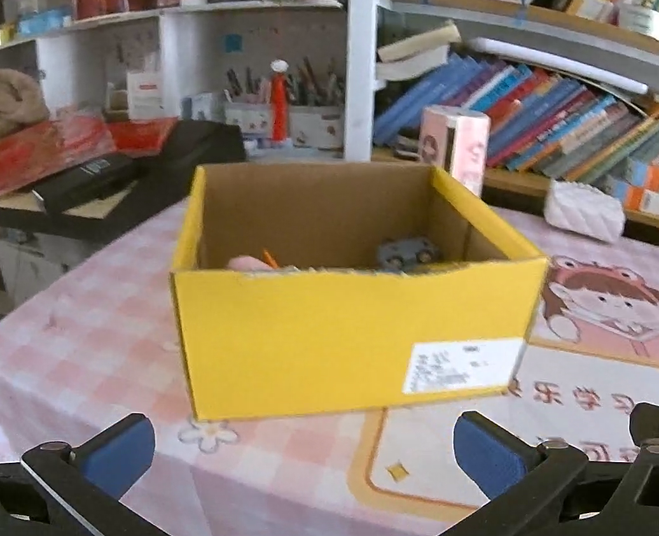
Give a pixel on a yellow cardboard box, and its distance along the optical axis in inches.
x=355, y=335, 11.3 inches

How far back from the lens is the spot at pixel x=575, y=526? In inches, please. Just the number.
2.4

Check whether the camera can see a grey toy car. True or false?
true

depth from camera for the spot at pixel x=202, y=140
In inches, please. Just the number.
31.0

